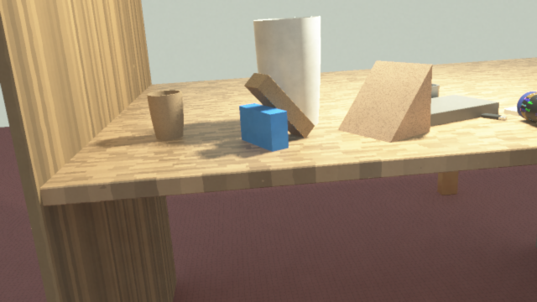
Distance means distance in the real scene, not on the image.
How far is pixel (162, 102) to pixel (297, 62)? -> 27.4 centimeters
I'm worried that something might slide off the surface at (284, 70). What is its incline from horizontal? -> 87°
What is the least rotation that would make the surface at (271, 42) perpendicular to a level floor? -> 1°
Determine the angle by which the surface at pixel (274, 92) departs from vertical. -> 0°
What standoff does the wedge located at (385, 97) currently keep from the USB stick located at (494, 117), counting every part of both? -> 15.6 centimeters
